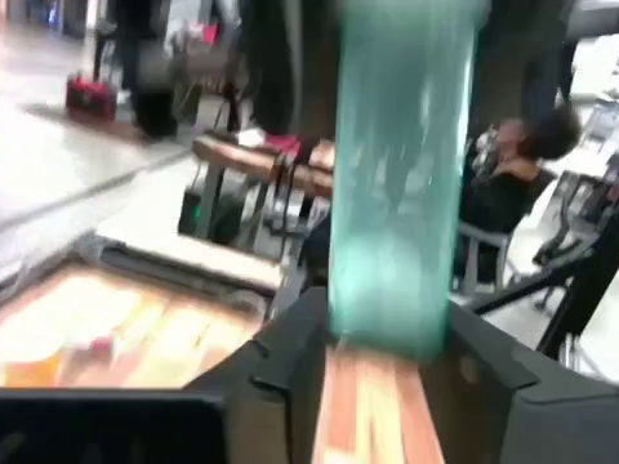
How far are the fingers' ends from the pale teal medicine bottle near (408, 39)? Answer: around 2.5 inches
